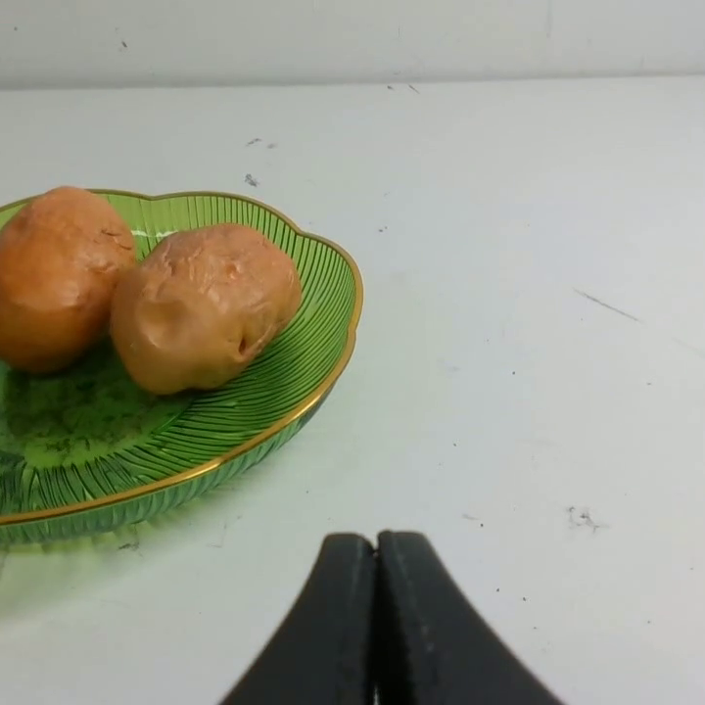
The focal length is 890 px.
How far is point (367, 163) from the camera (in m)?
0.613
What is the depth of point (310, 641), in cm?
8.7
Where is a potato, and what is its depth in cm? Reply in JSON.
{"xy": [207, 300], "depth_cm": 35.7}
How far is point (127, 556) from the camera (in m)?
0.321
